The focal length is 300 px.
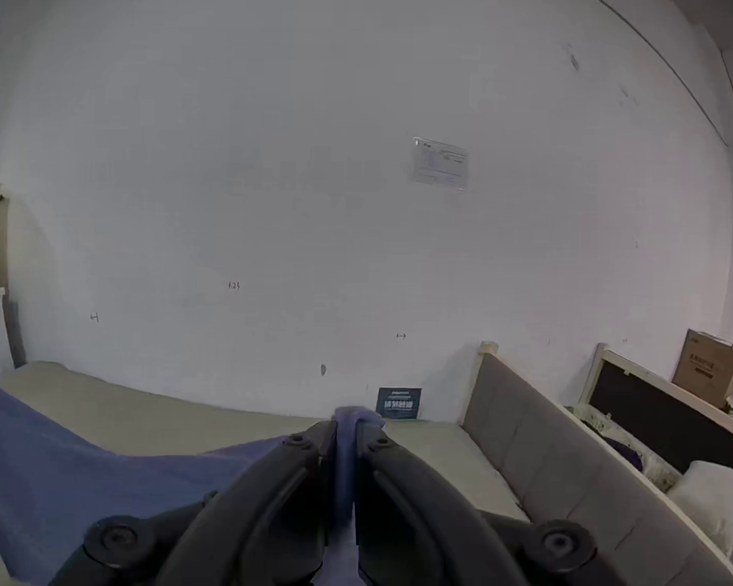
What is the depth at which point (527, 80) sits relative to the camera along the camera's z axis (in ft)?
3.11

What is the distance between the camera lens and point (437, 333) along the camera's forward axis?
3.596 ft

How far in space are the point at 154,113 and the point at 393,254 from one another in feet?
3.36

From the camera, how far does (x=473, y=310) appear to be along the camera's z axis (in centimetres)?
110.2

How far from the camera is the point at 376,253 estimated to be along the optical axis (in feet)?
3.28

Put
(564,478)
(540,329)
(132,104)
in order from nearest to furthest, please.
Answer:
(564,478)
(132,104)
(540,329)

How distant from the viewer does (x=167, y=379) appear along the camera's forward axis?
952mm

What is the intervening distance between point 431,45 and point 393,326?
43.34 inches

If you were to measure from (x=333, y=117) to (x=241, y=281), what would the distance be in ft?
2.10

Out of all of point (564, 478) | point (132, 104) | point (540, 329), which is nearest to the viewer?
point (564, 478)

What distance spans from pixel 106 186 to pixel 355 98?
38.36 inches

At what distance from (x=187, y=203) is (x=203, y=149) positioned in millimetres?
193

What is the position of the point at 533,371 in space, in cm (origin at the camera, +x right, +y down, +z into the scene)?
(78.9, 36.4, 122.6)

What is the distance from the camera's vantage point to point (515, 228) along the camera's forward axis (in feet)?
3.50

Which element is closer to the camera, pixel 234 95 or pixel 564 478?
pixel 564 478

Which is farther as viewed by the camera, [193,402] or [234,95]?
[193,402]

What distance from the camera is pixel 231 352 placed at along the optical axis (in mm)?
979

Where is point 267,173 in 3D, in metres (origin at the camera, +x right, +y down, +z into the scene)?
(-0.319, -0.392, 0.886)

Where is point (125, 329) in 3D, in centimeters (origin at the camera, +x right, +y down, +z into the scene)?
(-92.3, 14.0, 88.8)

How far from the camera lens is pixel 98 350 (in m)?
0.88

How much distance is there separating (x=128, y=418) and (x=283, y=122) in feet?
3.76

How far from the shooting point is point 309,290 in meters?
0.99
